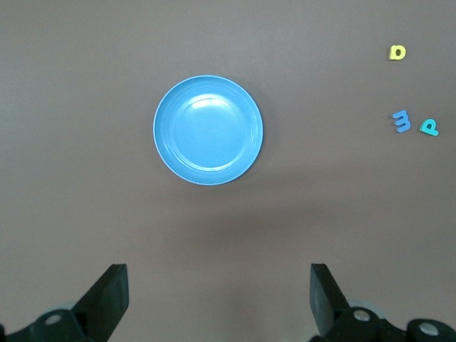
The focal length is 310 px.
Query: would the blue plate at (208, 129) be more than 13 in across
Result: Nope
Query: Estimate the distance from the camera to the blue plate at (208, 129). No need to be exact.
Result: Estimated at 23 in.
